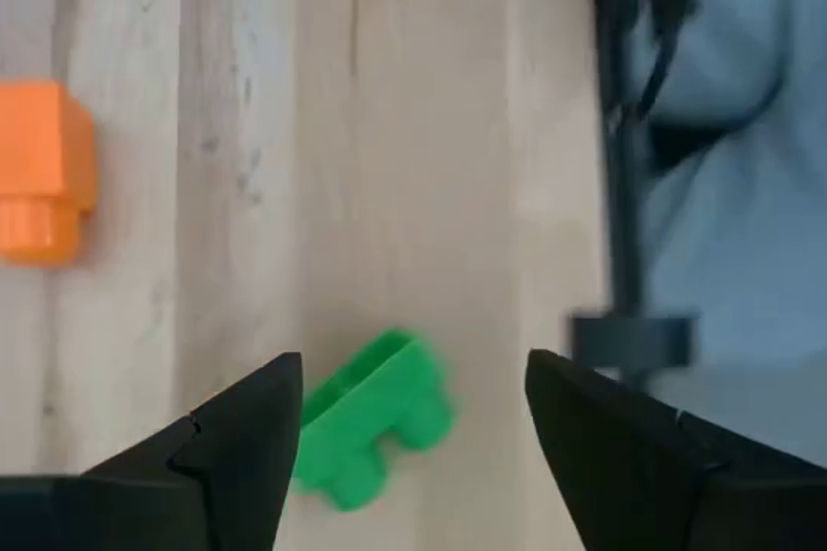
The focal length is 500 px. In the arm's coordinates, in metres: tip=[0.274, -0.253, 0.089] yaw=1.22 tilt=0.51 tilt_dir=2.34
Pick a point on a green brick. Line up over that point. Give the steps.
Green brick: at (369, 417)
Where the gripper would land: (336, 352)
Error right in the picture ≈ 0.007 m
Error up in the picture ≈ -0.021 m
Picture right, in the arm's axes = (cos(yaw), sin(yaw)) = (cos(1.22), sin(1.22)) = (0.344, 0.939)
Picture up, in the arm's axes = (-sin(yaw), cos(yaw)) = (-0.939, 0.344)
Move = error right × picture right + error up × picture up = 0.007 × (0.344, 0.939) + (-0.021) × (-0.939, 0.344) = (0.022, -0.001) m
Goal = tip + move = (0.274, -0.253) + (0.022, -0.001) = (0.296, -0.254) m
Length of the move = √(0.022² + (-0.001)²) = 0.022 m
Lined up before moving (within 0.02 m)? 0.022 ≥ 0.02, so no
